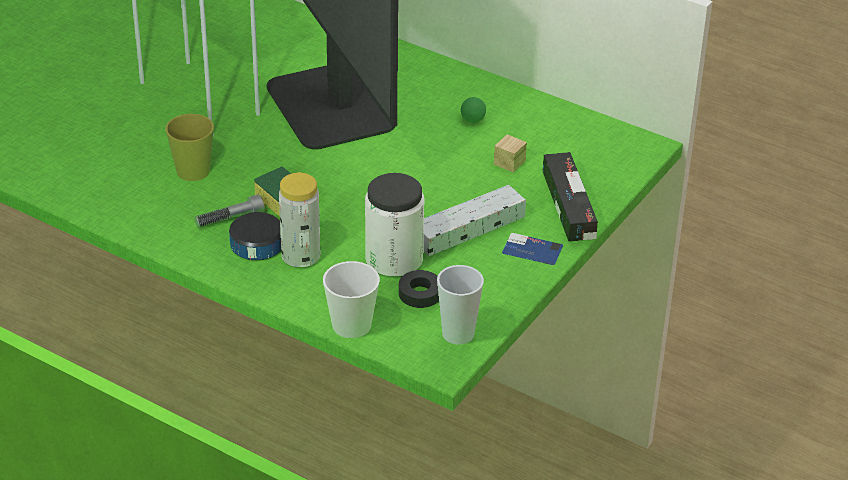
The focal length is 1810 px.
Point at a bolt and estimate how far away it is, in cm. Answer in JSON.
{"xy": [231, 211], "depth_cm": 286.5}
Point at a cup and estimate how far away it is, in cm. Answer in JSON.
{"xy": [351, 297], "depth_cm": 260.8}
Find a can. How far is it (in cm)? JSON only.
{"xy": [255, 236], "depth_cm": 279.8}
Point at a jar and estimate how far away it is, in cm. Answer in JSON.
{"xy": [299, 220], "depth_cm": 272.9}
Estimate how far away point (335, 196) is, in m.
2.935
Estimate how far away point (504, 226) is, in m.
2.882
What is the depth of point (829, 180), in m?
4.200
